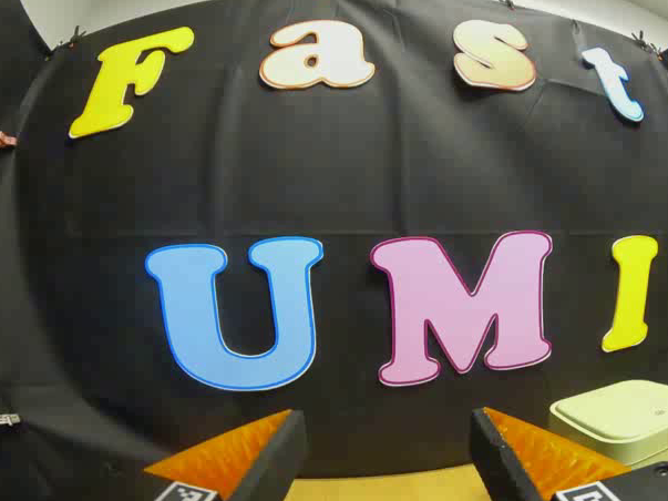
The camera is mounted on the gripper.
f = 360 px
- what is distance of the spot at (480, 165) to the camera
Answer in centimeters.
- Approximately 59.7 centimeters.
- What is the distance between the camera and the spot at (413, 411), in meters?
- Approximately 0.593 meters.
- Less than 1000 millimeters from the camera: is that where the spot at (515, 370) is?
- Yes.
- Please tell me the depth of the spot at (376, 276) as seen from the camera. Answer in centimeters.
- Approximately 59.4 centimeters.
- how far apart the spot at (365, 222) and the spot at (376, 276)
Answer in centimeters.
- Approximately 10.7 centimeters.
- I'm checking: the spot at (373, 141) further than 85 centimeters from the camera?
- No.
